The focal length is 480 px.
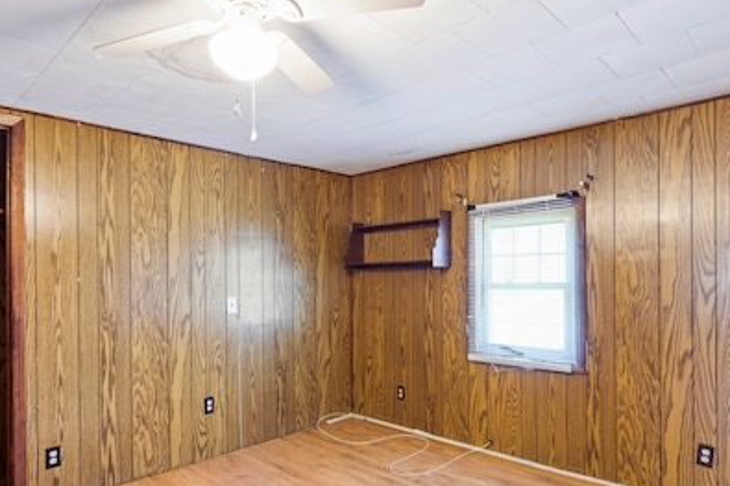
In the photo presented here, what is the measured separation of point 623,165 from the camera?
2.90 meters

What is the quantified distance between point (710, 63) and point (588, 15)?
82 centimetres

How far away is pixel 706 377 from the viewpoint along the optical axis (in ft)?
8.24

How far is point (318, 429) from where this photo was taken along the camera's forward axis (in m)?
3.96

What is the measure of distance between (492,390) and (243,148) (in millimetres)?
2530

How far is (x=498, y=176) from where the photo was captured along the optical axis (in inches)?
137

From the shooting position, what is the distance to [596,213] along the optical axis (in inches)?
118

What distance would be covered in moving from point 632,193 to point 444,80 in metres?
1.38

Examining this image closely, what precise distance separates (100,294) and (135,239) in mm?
408

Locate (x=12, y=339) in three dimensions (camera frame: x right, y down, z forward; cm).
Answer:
(-193, 54, 267)

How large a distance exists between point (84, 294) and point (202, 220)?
90cm

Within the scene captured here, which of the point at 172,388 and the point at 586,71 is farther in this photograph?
the point at 172,388

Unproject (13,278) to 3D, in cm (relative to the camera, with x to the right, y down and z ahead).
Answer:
(-192, 20, 271)

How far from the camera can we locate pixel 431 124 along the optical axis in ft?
10.1

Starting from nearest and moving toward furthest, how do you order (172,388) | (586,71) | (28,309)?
1. (586,71)
2. (28,309)
3. (172,388)

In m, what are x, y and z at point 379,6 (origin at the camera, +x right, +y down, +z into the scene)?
(0.04, -0.64, 1.37)

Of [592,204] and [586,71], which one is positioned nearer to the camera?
[586,71]

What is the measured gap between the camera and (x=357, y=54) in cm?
212

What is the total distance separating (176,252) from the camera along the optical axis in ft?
11.0

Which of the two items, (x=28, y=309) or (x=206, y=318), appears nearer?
(x=28, y=309)

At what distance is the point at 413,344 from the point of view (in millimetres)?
3920

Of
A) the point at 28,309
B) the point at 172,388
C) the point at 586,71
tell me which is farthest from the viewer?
the point at 172,388

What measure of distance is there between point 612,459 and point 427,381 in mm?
1419
